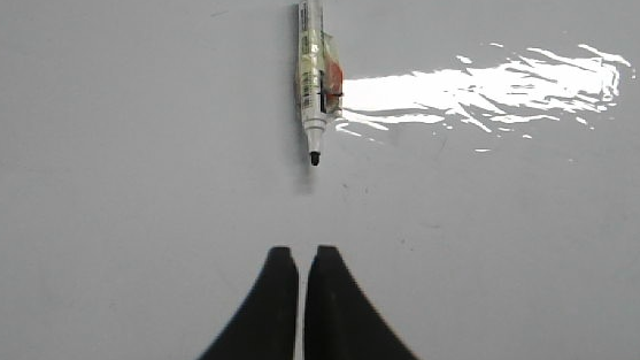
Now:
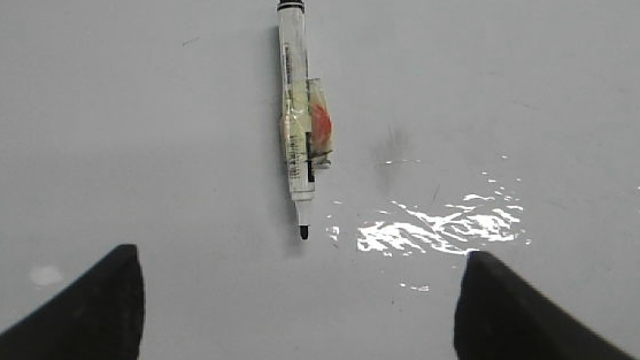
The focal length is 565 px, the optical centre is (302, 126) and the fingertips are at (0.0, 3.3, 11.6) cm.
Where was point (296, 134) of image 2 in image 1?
[310, 70]
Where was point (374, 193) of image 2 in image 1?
[385, 143]
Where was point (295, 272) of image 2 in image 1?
[305, 208]
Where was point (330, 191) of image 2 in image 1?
[342, 138]
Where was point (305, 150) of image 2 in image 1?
[318, 84]
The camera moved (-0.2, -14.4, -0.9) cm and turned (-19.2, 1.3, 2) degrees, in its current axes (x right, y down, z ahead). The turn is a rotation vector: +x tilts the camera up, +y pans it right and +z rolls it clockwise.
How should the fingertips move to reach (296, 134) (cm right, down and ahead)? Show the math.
In image 1: (310, 70)
Lens distortion: small
With the camera's turn undone = (310, 70) rotated by (19.2, -1.3, -2) degrees = (292, -136)
Shift in y = -136 − 134 = -270 px
Pixels from centre = -136 − 126 = -262 px
Depth = (focal length × move down − pixels from centre × move ahead) / shift = (565 × (-14.4) − (-262) × (-0.9)) / (-270) = (-8136 − 235.8) / (-270) = -8371.8 / (-270) = 31.0 cm
Right of the camera = (x − centre x) × depth / focal length = (296 − 302) × 31.0 / 565 = -0.3 cm
Down from the camera = (y − centre y) × depth / focal length = (134 − 126) × 31.0 / 565 = 0.4 cm
Offset = (right, down, depth) − fingertips = (-0.3, 0.4, 31.0) − (0.0, 3.3, 11.6) = (-0.3, -2.9, 19.4) cm
If I closed now, would that point be between the fingertips? no
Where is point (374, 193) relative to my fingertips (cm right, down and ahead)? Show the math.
In image 1: (385, 143)
Lens distortion: small
With the camera's turn undone = (385, 143) rotated by (19.2, -1.3, -2) degrees = (373, -55)
Shift in y = -55 − 193 = -248 px
Pixels from centre = -55 − 126 = -181 px
Depth = (focal length × move down − pixels from centre × move ahead) / shift = (565 × (-14.4) − (-181) × (-0.9)) / (-248) = (-8136 − 162.9) / (-248) = -8298.9 / (-248) = 33.5 cm
Right of the camera = (x − centre x) × depth / focal length = (374 − 302) × 33.5 / 565 = 4.3 cm
Down from the camera = (y − centre y) × depth / focal length = (193 − 126) × 33.5 / 565 = 4.0 cm
Offset = (right, down, depth) − fingertips = (4.3, 4.0, 33.5) − (0.0, 3.3, 11.6) = (4.3, 0.7, 21.9) cm
If I closed now, would that point be between the fingertips? no
